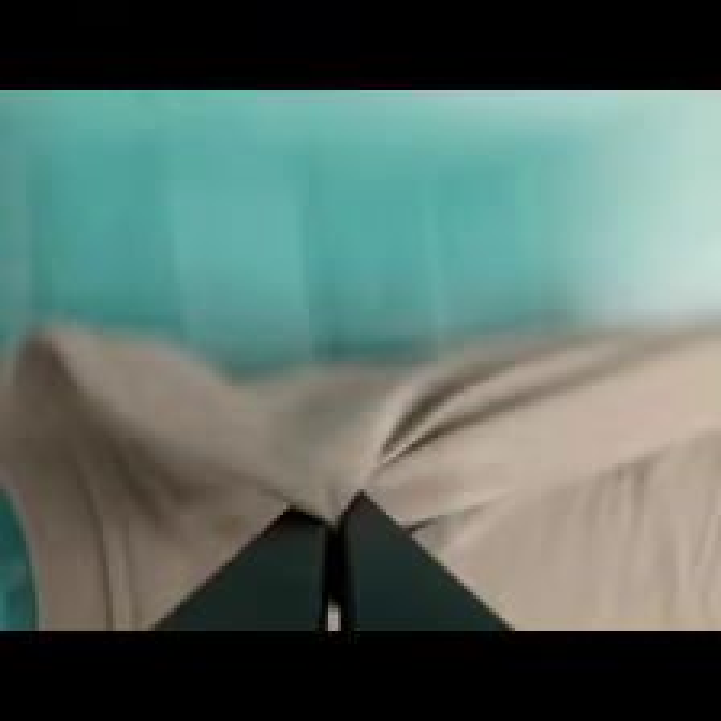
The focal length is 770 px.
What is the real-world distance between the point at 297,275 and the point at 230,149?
0.053 meters

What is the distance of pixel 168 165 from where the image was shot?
10.94 inches

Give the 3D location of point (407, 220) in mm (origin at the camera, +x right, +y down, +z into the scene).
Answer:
(30, -65, 331)

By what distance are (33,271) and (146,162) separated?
56 mm

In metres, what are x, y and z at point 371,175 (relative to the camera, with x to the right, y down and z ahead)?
(0.015, -0.083, 0.324)

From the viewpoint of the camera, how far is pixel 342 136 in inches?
12.52

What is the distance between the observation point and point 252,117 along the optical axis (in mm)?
297

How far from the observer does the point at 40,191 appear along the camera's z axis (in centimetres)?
25.5

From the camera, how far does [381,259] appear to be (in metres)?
0.323

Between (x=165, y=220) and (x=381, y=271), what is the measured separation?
93mm

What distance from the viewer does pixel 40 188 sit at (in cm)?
25.5

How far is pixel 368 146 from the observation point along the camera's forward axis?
0.324 metres

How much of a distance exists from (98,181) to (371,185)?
0.114 metres

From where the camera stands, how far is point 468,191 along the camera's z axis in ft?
1.142

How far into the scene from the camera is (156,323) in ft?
0.889

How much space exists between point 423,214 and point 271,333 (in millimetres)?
92

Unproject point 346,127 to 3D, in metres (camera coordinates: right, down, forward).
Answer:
(0.004, -0.102, 0.319)
